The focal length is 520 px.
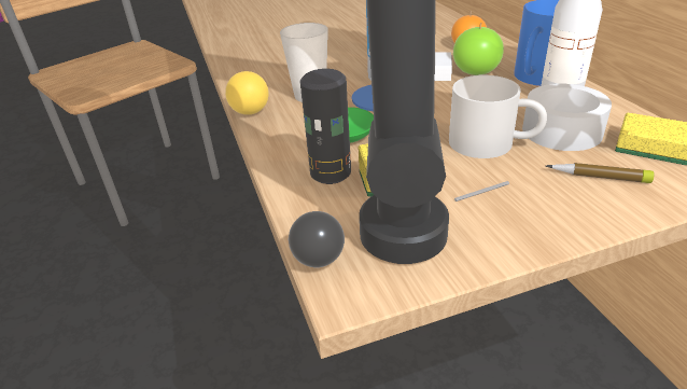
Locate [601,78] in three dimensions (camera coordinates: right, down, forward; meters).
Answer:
(0.583, -0.263, 1.179)

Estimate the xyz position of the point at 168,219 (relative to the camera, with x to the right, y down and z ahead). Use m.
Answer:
(-0.613, 0.087, 1.803)

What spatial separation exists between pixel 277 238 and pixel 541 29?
519mm

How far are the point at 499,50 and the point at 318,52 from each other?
298 millimetres

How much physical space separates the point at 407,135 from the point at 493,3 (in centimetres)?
120.4

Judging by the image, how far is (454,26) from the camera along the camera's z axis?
0.96 meters

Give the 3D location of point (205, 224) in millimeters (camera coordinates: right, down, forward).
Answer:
(-475, 104, 1767)

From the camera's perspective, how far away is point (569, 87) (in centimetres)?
72.3

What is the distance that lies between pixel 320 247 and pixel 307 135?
17.6 cm

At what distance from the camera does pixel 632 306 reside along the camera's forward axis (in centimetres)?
126.0

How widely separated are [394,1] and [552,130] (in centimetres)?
37.2

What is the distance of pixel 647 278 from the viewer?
119.4cm

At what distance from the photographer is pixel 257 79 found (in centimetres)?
78.4

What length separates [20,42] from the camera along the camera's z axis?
1.68 meters

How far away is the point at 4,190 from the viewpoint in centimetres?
201.3

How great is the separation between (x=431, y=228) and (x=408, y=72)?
0.17 metres

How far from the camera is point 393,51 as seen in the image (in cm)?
41.3

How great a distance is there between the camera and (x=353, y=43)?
105.1 cm
